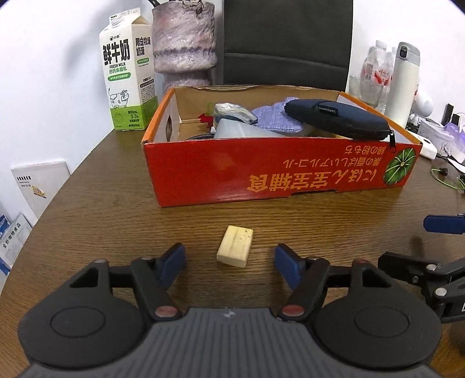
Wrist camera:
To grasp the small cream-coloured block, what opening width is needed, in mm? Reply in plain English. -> About 23 mm, judging by the image.
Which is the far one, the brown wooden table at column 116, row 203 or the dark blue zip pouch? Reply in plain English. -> The brown wooden table is the farther one.
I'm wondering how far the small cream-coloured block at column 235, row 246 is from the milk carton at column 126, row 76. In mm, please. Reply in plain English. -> Approximately 331 mm.
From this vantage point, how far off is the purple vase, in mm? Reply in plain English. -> Approximately 315 mm.
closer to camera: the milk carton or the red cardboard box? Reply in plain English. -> The closer one is the red cardboard box.
